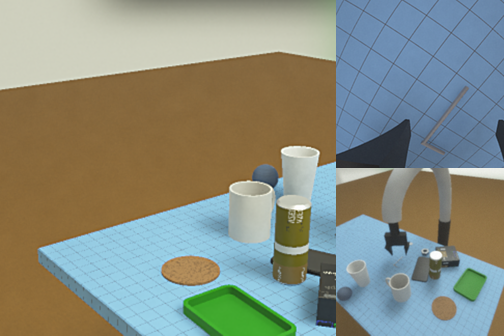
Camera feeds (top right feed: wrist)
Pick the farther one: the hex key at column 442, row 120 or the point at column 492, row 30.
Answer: hex key at column 442, row 120
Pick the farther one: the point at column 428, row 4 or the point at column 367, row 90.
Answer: point at column 367, row 90
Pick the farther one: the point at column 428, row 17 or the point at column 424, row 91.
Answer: point at column 424, row 91
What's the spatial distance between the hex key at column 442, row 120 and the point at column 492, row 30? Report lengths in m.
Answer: 0.094
